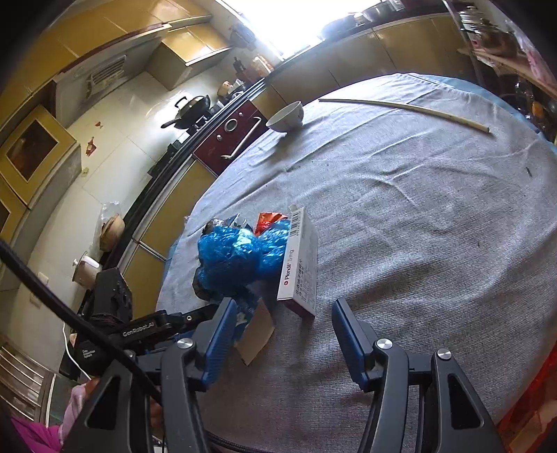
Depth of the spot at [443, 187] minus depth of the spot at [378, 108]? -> -16.1cm
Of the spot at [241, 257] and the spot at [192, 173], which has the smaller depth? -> The spot at [241, 257]
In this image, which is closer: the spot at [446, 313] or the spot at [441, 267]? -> The spot at [446, 313]
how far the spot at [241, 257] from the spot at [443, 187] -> 22.2cm
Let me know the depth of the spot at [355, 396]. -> 12.7cm
